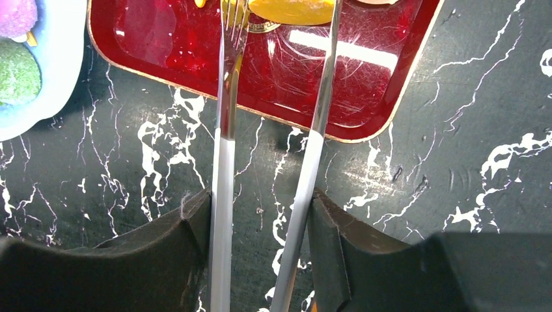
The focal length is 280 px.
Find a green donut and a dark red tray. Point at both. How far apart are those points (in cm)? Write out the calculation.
Green donut: pixel (19, 71), depth ≈ 23.6 cm
Dark red tray: pixel (154, 36), depth ≈ 22.7 cm
Gap across the image ≈ 12.1 cm
Depth gap = 23.6 − 22.7 = 0.9 cm
Distance = √(gap across the image² + depth gap²) = √(12.1² + 0.9²) = 12.1 cm
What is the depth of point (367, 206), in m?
0.239
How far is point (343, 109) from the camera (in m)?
0.217
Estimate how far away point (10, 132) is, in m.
0.256
